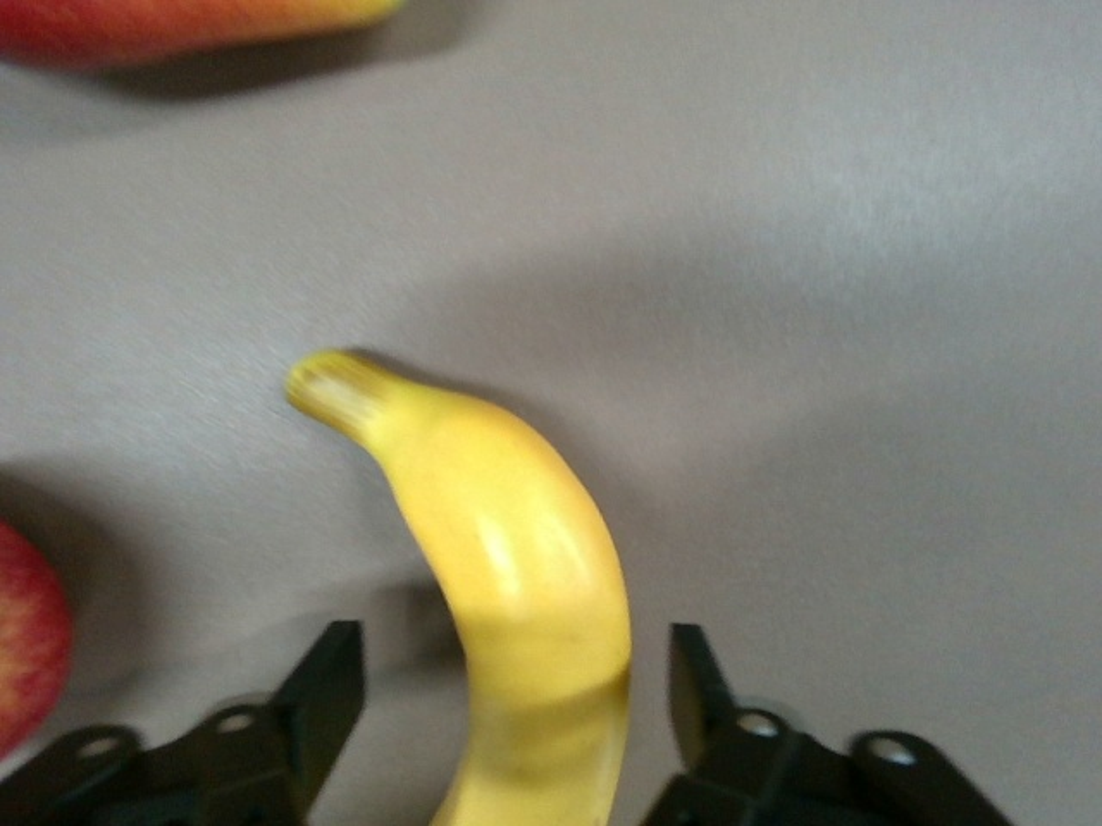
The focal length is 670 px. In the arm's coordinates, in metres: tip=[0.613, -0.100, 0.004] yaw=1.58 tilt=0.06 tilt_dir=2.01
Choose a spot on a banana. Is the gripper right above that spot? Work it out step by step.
Banana: pixel (508, 551)
Where the gripper would land: (514, 672)
Error right in the image ≈ 0.000 m
Error up in the image ≈ 0.038 m
Image right, in the arm's axes = (cos(yaw), sin(yaw)) = (cos(1.58), sin(1.58)) = (-0.009, 1.000)
Image up, in the arm's axes = (-sin(yaw), cos(yaw)) = (-1.000, -0.009)
Move = error right · image right + error up · image up = 0.000 · (-0.009, 1.000) + 0.038 · (-1.000, -0.009) = (-0.038, 0.000) m
Goal = tip + move = (0.613, -0.100) + (-0.038, 0.000) = (0.575, -0.100) m
Distance to move = √((-0.038)² + 0.000²) = 0.038 m
Lined up (within 0.02 m)? 0.038 ≥ 0.02, so no
